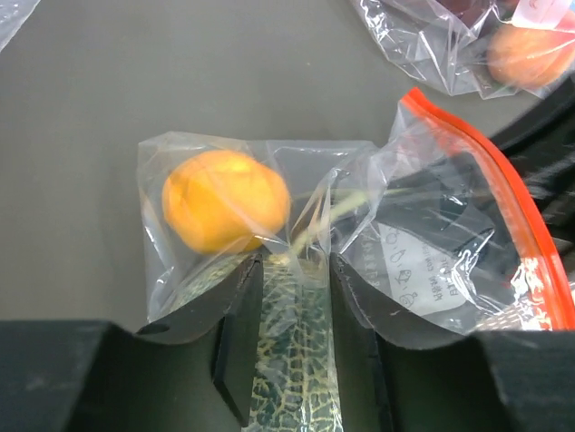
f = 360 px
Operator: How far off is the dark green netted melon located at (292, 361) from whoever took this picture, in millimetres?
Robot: Roughly 134 mm
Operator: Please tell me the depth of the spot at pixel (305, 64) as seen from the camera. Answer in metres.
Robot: Roughly 0.311 m
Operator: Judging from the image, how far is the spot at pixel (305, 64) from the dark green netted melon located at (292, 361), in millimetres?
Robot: Roughly 259 mm
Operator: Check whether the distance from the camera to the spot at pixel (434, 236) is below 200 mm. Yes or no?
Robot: Yes
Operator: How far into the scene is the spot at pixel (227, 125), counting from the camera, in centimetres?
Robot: Roughly 28.0 cm
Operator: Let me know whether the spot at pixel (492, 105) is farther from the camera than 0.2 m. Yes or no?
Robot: Yes
